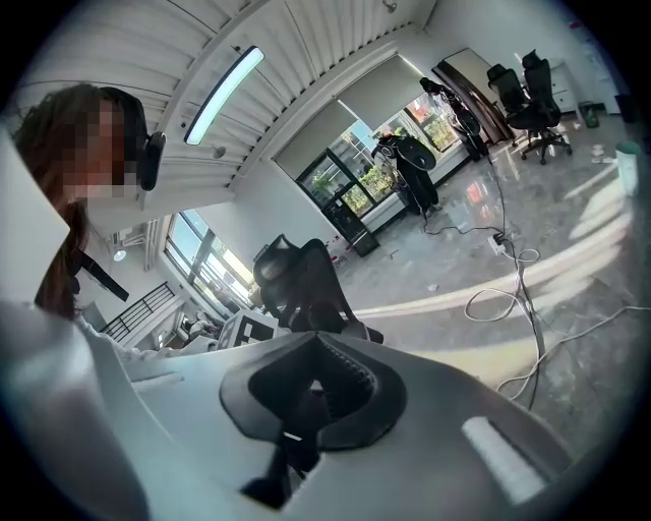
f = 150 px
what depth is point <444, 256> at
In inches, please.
48.0 in
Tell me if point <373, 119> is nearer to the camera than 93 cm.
nope
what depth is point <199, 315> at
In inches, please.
179.0 in
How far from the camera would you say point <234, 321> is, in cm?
17.1 cm
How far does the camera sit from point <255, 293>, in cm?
402.8 cm
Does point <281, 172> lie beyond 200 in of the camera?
nope
